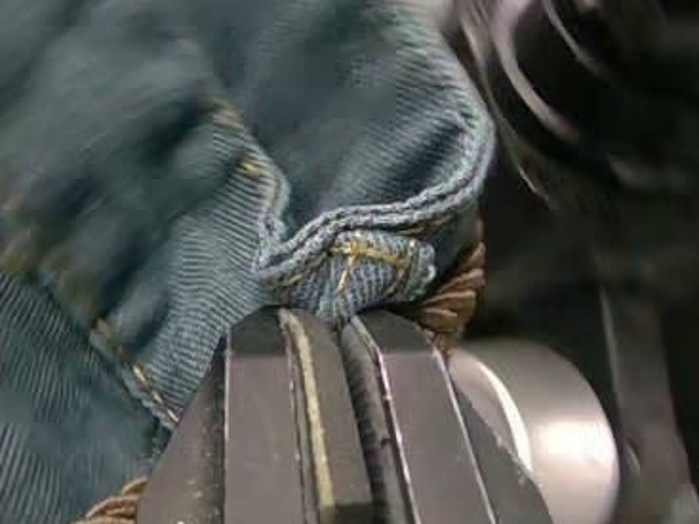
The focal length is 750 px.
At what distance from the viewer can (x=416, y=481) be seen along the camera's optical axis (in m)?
0.063

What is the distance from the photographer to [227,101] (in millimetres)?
122

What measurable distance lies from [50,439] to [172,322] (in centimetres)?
2.6

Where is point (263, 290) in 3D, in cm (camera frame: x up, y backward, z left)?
(-0.4, -9.5, 1.1)

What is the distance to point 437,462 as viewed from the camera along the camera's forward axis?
0.066 meters

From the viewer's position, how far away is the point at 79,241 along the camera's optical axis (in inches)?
4.46

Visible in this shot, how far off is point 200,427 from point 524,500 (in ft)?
0.097

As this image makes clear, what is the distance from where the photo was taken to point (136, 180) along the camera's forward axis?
11.6 cm

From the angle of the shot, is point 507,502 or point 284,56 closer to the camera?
point 507,502

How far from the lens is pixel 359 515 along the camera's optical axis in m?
0.062

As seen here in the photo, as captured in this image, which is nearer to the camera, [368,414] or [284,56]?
[368,414]

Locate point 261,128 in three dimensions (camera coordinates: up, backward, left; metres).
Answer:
(0.021, -0.121, 0.014)

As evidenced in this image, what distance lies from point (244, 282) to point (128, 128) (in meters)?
0.033

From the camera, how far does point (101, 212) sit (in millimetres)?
114

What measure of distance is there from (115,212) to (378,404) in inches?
2.46

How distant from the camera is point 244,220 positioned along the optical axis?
11.0cm

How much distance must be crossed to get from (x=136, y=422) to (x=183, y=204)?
0.034m

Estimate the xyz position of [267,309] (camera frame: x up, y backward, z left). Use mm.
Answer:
(-5, -84, 9)

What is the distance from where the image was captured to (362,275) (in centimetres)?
9.0

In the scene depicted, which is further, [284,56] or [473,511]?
[284,56]

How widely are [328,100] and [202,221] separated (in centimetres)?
2.7
